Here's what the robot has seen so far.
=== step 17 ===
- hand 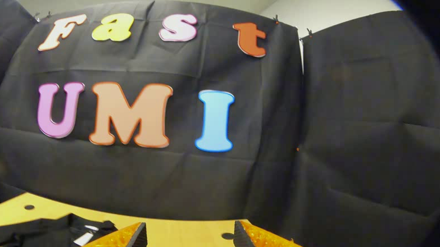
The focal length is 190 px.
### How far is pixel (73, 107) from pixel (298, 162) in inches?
45.9

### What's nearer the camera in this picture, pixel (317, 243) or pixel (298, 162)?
pixel (317, 243)

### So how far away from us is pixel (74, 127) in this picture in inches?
24.9

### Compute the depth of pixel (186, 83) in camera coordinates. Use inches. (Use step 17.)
31.1

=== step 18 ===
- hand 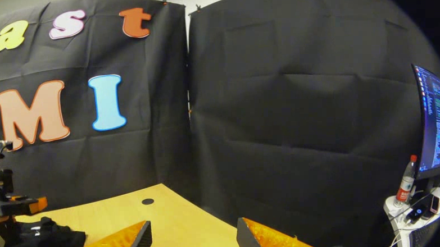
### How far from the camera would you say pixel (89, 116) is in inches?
26.8

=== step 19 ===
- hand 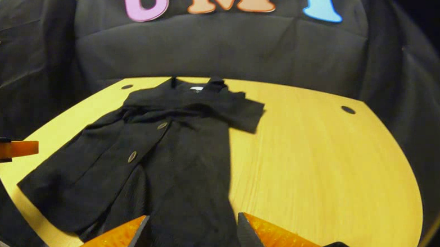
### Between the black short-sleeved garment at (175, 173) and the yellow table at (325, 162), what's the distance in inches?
10.4

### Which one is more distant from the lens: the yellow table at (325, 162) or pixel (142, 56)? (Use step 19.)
pixel (142, 56)

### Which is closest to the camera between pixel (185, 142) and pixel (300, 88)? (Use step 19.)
pixel (185, 142)

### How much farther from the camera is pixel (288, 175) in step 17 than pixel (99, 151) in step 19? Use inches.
24.7

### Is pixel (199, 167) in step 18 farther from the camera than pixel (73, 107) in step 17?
yes

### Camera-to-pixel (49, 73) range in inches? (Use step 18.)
21.0

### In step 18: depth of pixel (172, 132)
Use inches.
39.1

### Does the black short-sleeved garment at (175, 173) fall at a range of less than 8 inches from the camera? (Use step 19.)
no

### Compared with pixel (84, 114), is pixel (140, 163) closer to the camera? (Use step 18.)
no

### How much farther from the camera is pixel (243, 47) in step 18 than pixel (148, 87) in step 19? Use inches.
7.2

